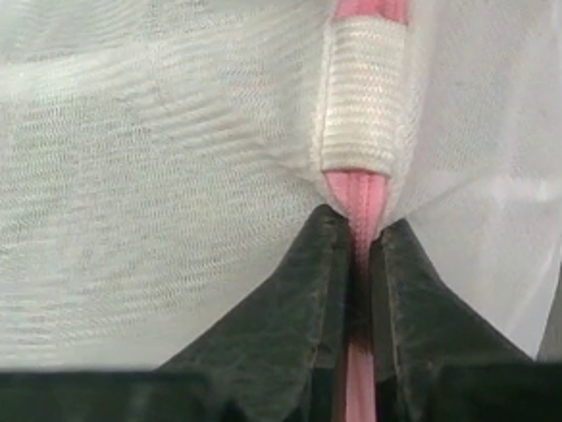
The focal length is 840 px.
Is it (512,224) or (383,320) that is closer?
(383,320)

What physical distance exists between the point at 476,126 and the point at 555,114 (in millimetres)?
23

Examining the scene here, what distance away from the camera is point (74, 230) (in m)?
0.190

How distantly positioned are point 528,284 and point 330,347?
0.290 ft

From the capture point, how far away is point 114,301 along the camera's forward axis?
0.619ft

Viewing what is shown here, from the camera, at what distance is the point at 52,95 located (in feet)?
0.624

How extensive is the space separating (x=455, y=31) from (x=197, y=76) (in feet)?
0.174

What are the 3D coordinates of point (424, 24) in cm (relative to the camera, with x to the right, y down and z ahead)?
(2.4, -3.1, 13.3)

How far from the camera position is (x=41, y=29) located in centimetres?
19.9

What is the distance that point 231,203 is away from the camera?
0.544 feet

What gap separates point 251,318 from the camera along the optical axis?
0.319ft

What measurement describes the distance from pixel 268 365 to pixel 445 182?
0.072 meters

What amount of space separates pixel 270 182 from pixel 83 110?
0.052 metres

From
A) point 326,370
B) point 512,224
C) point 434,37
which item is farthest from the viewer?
point 512,224

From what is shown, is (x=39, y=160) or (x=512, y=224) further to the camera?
(x=39, y=160)

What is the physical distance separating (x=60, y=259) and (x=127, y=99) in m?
0.041

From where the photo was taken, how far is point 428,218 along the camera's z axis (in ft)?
0.476

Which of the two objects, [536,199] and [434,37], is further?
[536,199]

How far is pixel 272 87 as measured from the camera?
152 mm

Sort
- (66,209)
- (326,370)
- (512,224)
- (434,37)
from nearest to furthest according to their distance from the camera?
(326,370), (434,37), (512,224), (66,209)

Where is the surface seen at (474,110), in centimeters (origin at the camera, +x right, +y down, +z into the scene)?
(3.5, -1.8, 14.8)

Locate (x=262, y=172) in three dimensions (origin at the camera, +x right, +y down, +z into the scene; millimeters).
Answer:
(-3, -7, 159)

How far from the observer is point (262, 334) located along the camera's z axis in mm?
93
